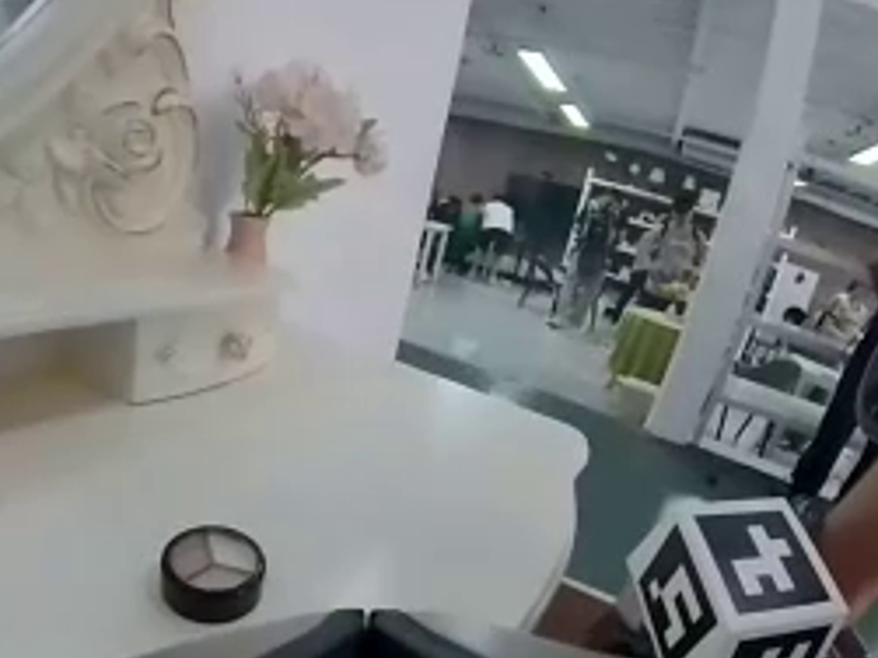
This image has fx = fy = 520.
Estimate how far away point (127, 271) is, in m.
0.40
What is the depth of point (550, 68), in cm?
361.0
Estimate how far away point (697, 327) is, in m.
2.38
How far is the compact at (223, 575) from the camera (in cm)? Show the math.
Physical size ≈ 4.6 cm
Edges: (162, 575), (264, 575)
Apparent size = 264 − 162 = 102 px
Depth = focal length × physical size / apparent size = 520 × 4.6 / 102 = 23.5 cm
